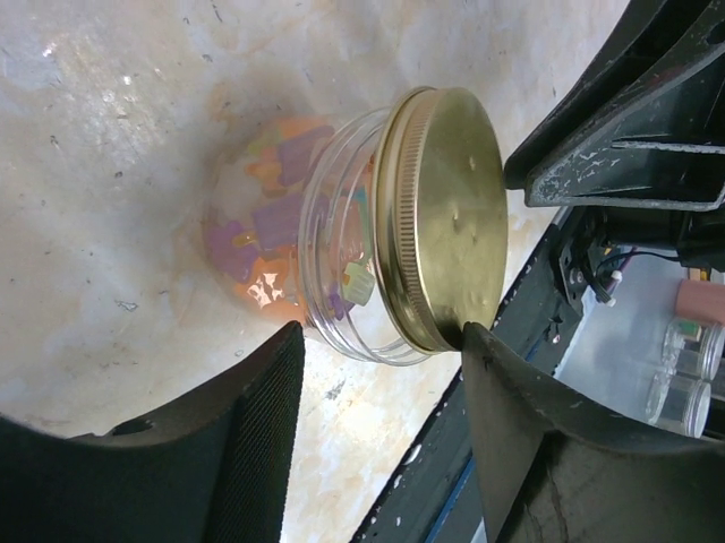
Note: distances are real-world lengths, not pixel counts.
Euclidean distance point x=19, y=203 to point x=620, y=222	42.2 centimetres
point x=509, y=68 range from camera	29.5 centimetres
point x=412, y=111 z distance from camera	13.1 centimetres
